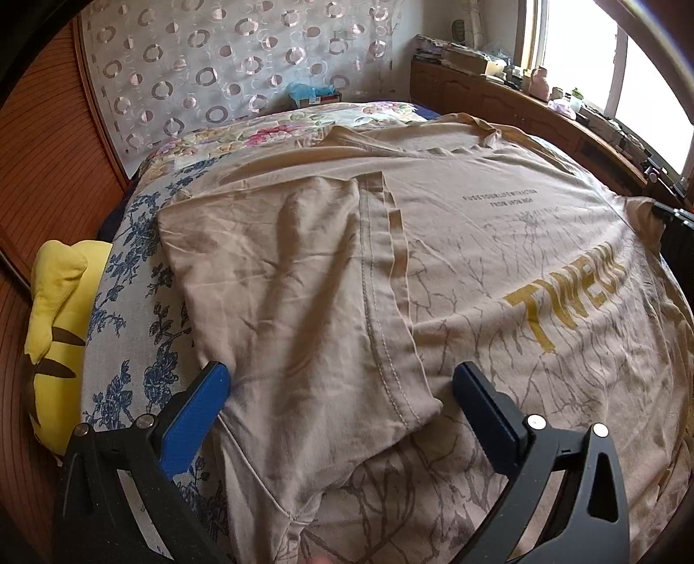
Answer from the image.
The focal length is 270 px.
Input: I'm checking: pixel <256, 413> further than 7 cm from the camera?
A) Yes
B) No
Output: A)
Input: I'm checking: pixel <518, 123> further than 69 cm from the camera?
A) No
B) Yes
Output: B)
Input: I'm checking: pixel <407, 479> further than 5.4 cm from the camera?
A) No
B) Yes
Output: B)
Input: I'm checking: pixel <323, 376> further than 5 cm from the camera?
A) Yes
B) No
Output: A)
